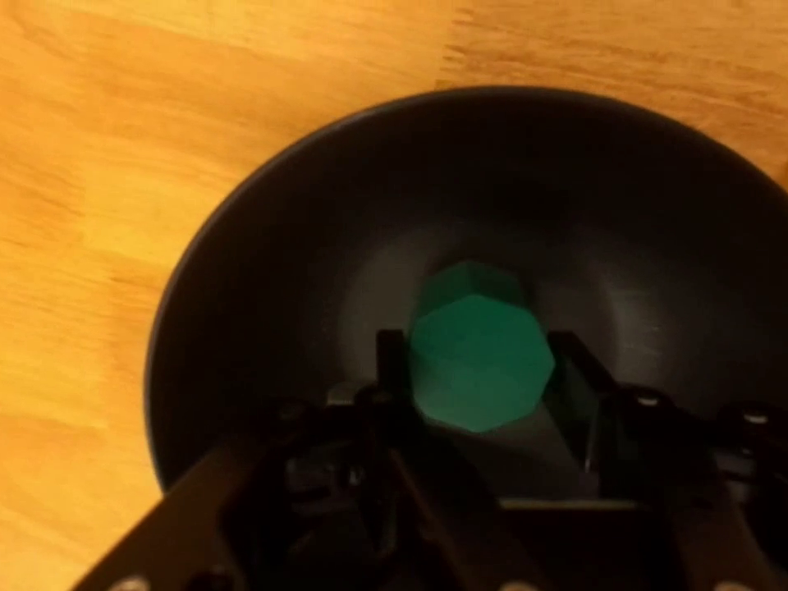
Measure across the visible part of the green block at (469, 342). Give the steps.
True size ≈ 4.6 cm
Edge pixels: (442, 271), (501, 424)
Size in pixels = √((501 - 442)² + (424 - 271)²) = 164 px
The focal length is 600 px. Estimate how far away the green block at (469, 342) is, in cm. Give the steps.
Depth = focal length × true size / size in pixels = 600 × 4.6 / 164 = 16.8 cm
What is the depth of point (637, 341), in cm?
18.9
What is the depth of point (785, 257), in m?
0.123
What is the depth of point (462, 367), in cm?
15.7
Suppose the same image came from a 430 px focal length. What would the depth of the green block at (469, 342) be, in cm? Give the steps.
Depth = focal length × true size / size in pixels = 430 × 4.6 / 164 = 12.1 cm
